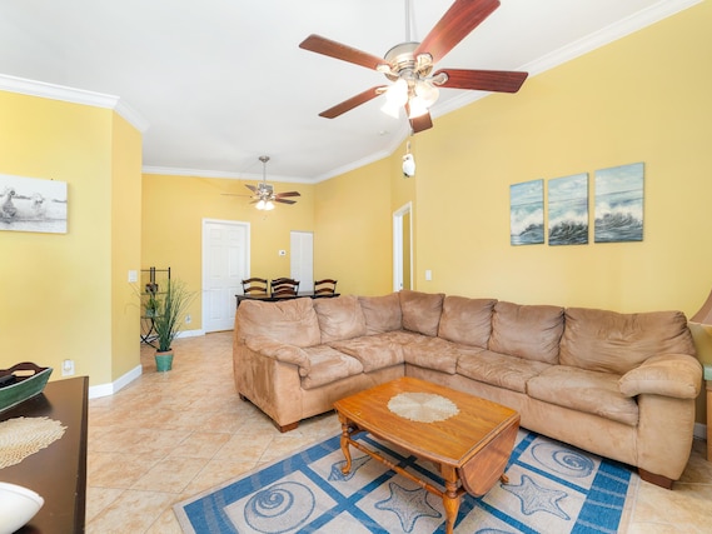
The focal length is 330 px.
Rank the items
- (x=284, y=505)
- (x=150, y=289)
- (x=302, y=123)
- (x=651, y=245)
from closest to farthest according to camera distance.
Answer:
(x=284, y=505) < (x=651, y=245) < (x=302, y=123) < (x=150, y=289)

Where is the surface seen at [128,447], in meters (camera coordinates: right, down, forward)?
(-1.62, 1.28, 2.34)

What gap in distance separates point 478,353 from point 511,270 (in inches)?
37.3

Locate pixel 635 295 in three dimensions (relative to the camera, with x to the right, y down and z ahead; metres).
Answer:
(2.22, 0.23, 2.55)

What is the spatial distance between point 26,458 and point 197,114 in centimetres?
386

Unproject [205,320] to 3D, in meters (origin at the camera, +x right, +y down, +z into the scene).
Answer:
(-2.78, 1.00, 6.10)

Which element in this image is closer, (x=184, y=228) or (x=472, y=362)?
(x=472, y=362)

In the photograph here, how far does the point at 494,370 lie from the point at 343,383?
1234 millimetres

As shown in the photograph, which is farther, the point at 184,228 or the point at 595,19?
the point at 184,228

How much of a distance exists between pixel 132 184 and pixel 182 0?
226 centimetres

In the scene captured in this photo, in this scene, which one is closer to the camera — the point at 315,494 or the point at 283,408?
the point at 315,494

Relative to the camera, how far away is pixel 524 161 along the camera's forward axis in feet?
10.3

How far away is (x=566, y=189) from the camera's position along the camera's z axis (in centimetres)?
287

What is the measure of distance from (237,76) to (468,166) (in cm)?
253

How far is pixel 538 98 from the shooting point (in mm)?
3028

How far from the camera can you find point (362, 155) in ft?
17.9

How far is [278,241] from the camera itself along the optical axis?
6.69 meters

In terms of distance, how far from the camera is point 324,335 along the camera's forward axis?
3353 millimetres

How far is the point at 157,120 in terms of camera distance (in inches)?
156

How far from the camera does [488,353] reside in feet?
9.61

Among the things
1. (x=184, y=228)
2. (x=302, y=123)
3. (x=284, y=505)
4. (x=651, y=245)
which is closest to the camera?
(x=284, y=505)

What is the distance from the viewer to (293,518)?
5.44 feet

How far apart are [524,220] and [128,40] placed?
370 cm
